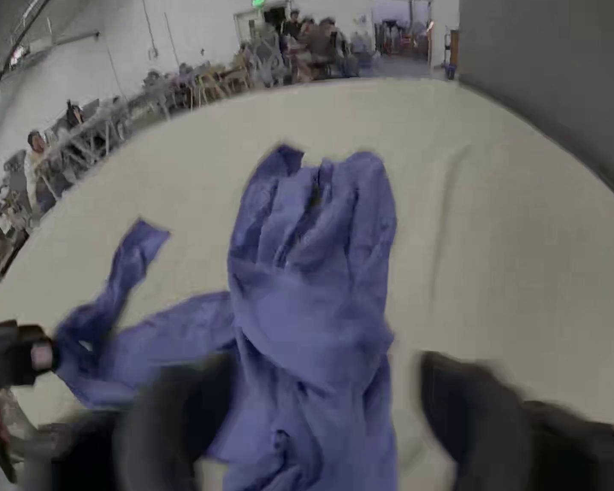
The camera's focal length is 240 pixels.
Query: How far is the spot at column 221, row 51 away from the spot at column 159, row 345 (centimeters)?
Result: My estimate is 760.9 centimeters.
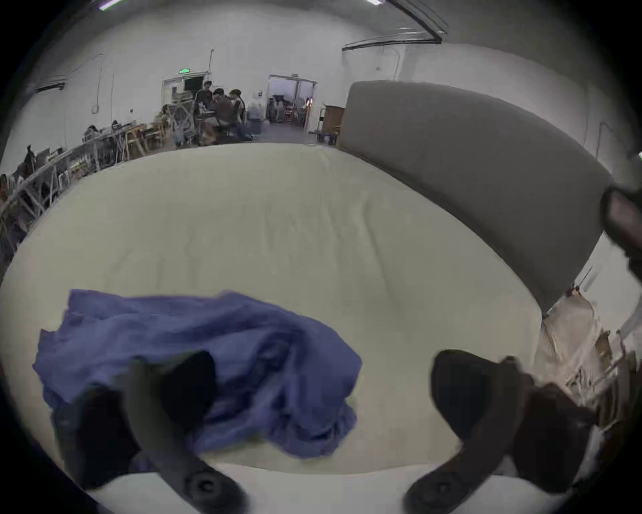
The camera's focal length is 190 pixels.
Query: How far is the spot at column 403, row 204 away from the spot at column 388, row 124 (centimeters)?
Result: My estimate is 53.2 centimeters.
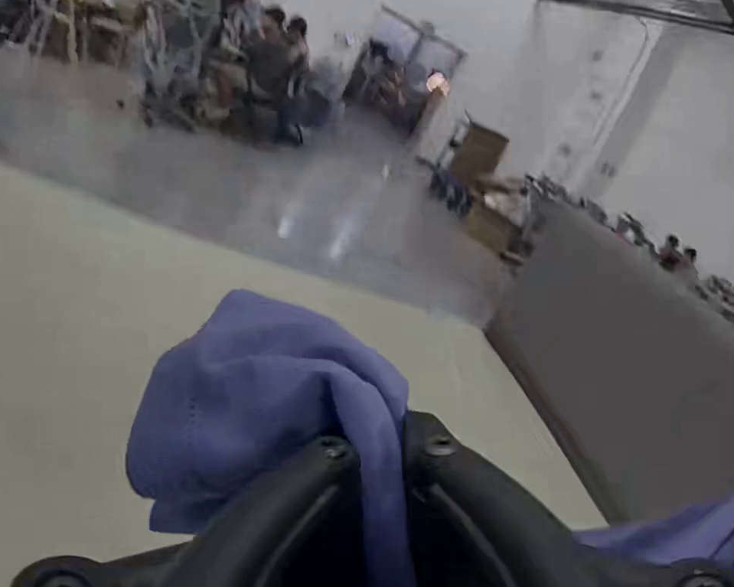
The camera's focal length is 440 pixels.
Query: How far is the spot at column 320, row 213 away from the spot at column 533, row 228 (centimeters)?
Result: My estimate is 241.9 centimeters.
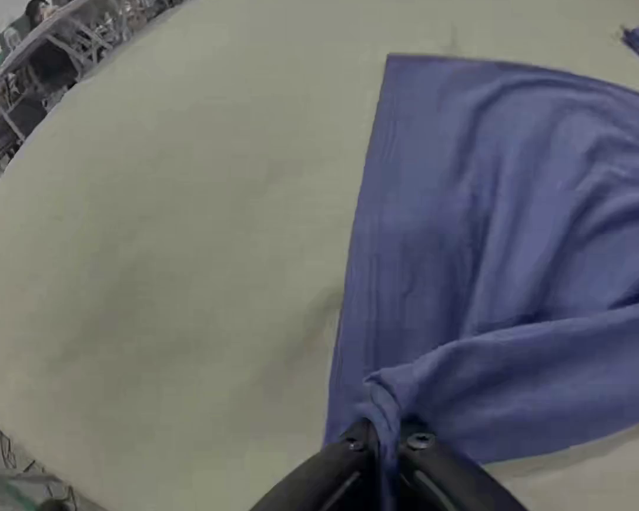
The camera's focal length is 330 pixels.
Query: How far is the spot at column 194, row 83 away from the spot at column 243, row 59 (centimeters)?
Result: My estimate is 7.8 centimeters.
